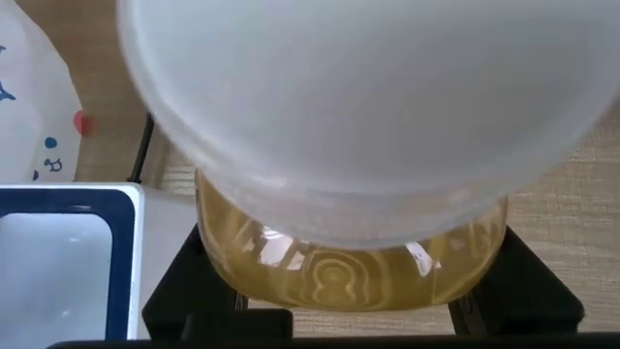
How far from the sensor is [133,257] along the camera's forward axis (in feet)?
0.425

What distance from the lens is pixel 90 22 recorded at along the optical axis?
0.247 meters

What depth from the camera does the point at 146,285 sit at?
135 millimetres

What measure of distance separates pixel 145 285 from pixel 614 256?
235 mm

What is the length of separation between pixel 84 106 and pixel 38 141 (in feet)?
0.158

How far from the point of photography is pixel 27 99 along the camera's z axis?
17.9cm

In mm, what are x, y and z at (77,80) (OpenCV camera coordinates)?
(-169, -68, 229)

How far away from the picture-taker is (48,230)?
134 millimetres

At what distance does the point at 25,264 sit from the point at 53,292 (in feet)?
0.060

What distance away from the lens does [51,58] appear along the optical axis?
195 mm

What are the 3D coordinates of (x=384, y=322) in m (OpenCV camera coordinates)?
(0.041, 0.081, 0.172)

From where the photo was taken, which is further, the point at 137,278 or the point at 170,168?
the point at 170,168

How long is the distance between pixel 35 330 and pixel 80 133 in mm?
132

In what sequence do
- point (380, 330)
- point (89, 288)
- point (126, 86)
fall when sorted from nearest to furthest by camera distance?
point (89, 288)
point (380, 330)
point (126, 86)

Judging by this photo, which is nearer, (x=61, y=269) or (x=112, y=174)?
(x=61, y=269)

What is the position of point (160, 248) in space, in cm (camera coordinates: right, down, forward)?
(-6.8, 3.4, 14.4)

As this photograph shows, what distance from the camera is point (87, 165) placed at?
209 millimetres

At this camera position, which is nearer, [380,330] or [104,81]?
[380,330]

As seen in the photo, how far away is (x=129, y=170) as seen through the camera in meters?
0.204

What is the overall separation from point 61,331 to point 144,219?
0.055 meters

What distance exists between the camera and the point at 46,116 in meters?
0.189

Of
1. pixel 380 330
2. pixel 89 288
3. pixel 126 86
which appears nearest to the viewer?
pixel 89 288

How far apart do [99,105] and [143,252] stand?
14.4 cm
